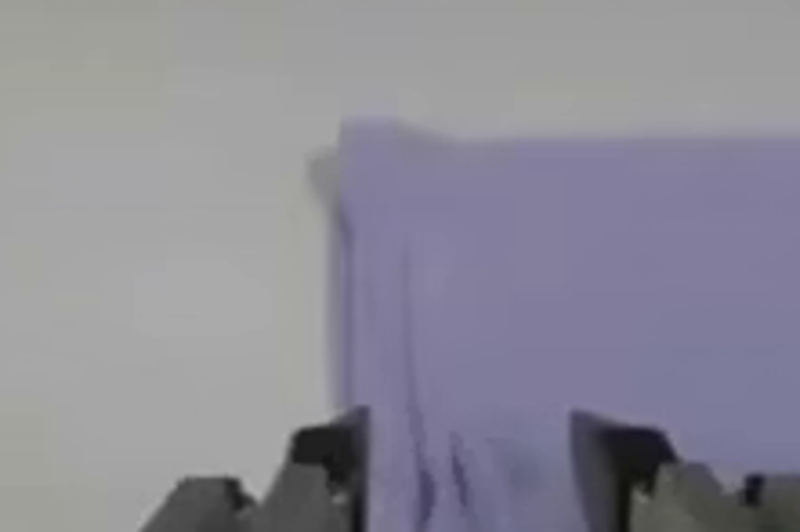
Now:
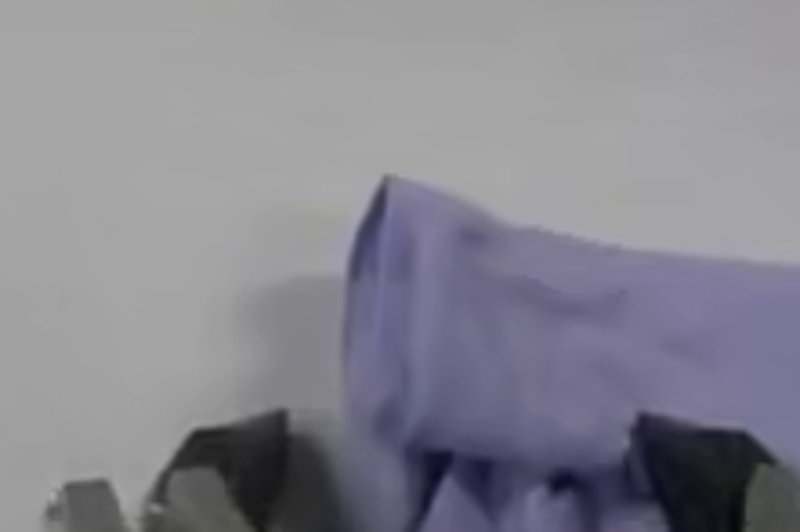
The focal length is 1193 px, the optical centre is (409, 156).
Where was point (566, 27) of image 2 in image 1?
[469, 144]
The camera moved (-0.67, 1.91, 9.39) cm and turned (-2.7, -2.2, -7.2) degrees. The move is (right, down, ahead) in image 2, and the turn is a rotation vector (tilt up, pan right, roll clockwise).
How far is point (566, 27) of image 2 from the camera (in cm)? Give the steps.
Match in image 1: (469, 144)
Lens distortion: small
Corrected for the turn = (469, 144) rotated by (2.7, 2.2, 7.2) degrees = (520, 98)
Parallax in y = 98 − 27 = 71 px
Pixels from centre = 98 − 156 = -58 px
Depth = (focal length × move down − pixels from centre × move ahead) ÷ parallax = (1193 × 1.91 − (-58) × 9.39) ÷ 71 = (2278.63 − (-544.62)) ÷ 71 = 2823.25 ÷ 71 = 39.8 cm
